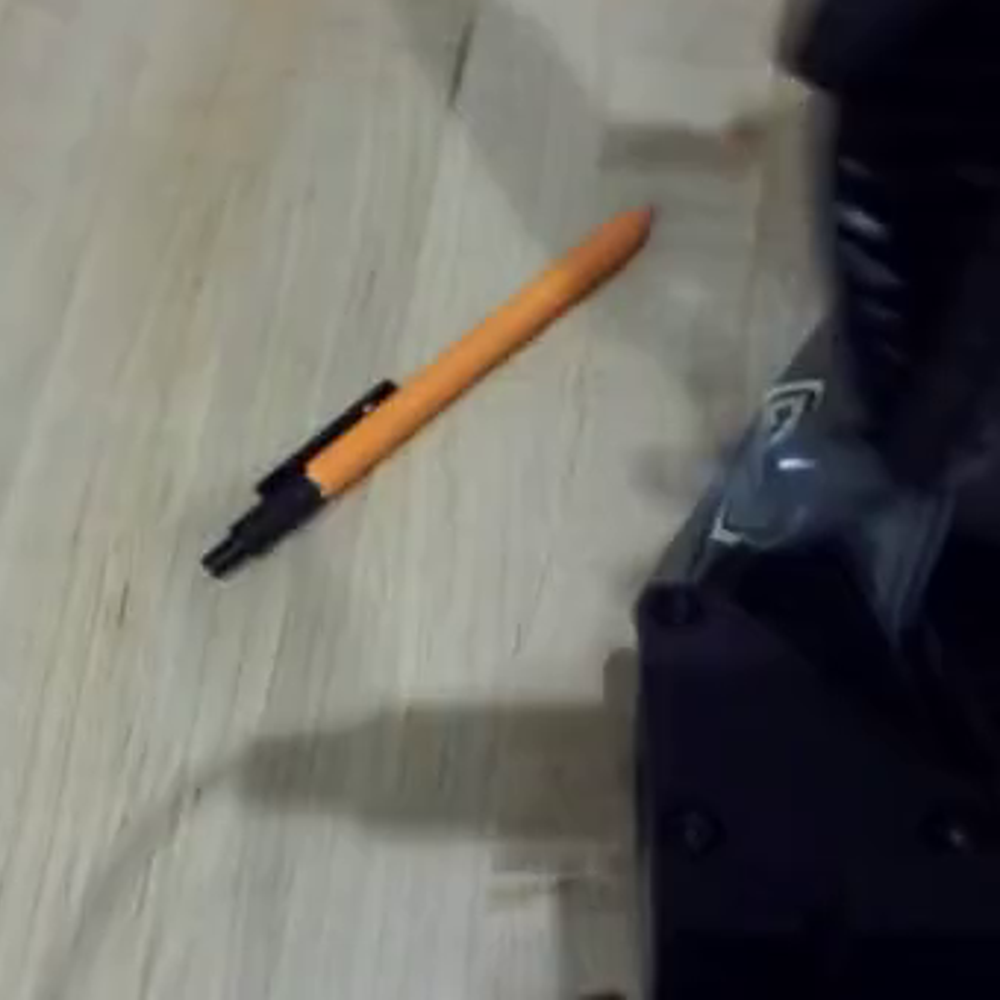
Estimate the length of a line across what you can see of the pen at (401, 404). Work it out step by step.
Physical span ≈ 14.5 cm
Edges: (203, 565), (642, 210)
Apparent span = √((642 − 203)² + (565 − 210)²) = 565 px
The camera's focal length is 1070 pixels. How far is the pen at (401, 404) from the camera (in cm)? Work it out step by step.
Depth = focal length × physical span / apparent span = 1070 × 14.5 / 565 = 27.5 cm
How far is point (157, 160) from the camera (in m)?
0.30
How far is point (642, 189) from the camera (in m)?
0.30
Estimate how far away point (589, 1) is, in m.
0.32
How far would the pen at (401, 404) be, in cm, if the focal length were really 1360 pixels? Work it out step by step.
Depth = focal length × physical span / apparent span = 1360 × 14.5 / 565 = 34.9 cm
